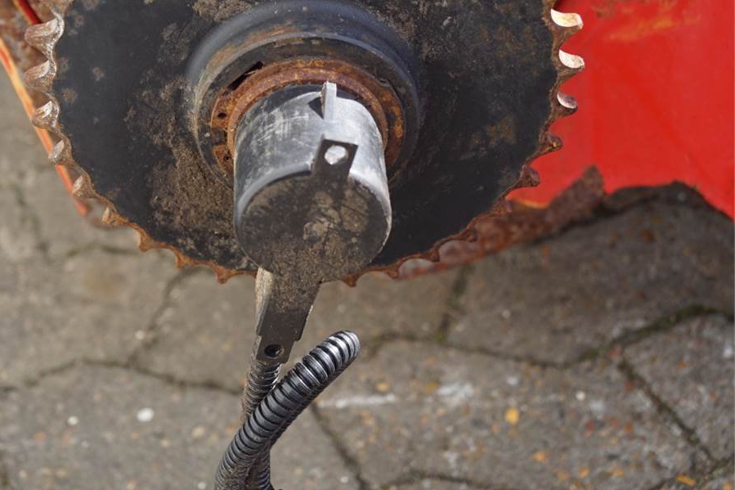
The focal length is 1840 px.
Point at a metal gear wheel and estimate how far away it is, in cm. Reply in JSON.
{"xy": [302, 18], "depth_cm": 80.9}
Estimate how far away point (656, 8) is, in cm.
99.4
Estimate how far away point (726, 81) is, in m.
0.99
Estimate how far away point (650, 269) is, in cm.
119.8
